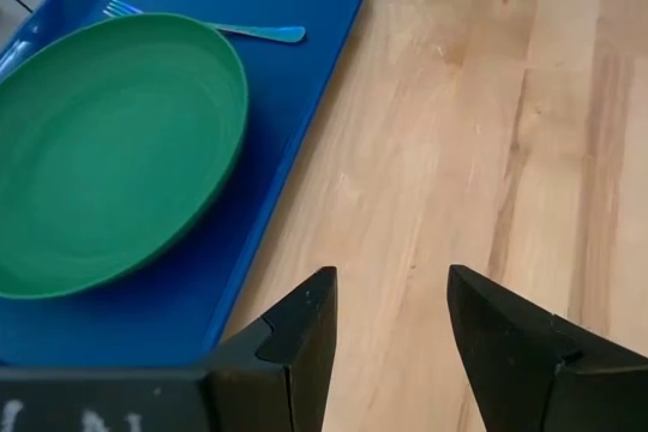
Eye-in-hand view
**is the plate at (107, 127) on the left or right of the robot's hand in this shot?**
left

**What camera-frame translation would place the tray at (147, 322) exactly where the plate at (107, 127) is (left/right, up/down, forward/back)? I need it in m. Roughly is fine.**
left: 0.08 / up: 0.15 / forward: 0.07

